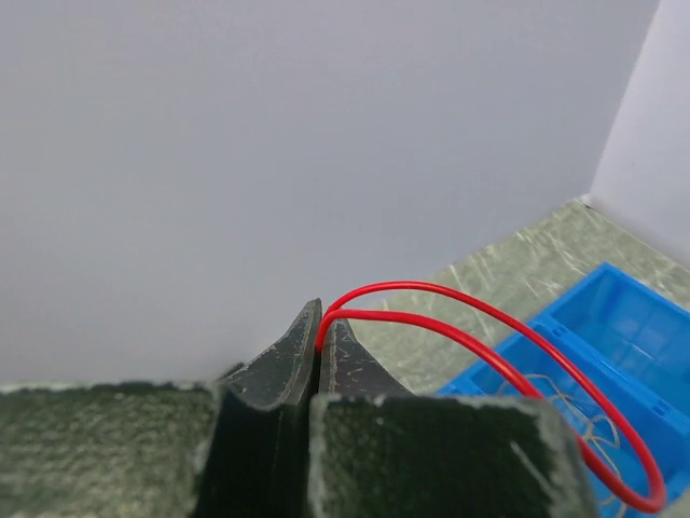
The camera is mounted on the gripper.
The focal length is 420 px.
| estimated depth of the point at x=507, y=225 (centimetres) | 82.4 |
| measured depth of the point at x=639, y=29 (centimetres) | 66.2 |
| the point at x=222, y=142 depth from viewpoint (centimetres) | 46.6 |
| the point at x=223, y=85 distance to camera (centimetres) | 43.0 |
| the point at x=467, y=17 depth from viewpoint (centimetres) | 51.0 |
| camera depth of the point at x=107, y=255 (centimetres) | 48.3 |
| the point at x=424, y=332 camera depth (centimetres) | 71.9 |
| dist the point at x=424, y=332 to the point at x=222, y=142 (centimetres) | 44.8 |
